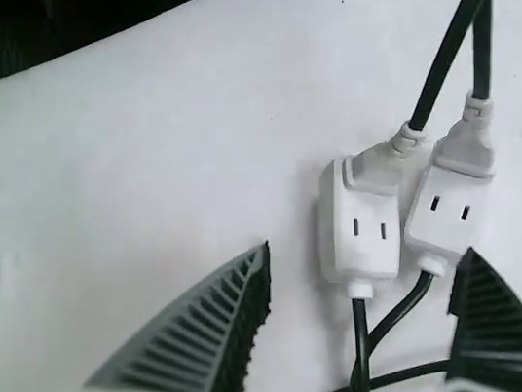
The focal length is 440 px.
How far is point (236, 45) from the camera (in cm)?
24.6
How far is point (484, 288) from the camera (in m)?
0.103
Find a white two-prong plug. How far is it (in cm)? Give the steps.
Location: (445, 215)
Endpoints: (426, 270), (485, 100)
Size in pixels = √((485 - 426)² + (270 - 100)²) = 180 px
Physical size ≈ 7.2 cm
Depth = focal length · physical size / size in pixels = 440 · 7.2 / 180 = 17.6 cm
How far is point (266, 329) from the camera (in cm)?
19.8
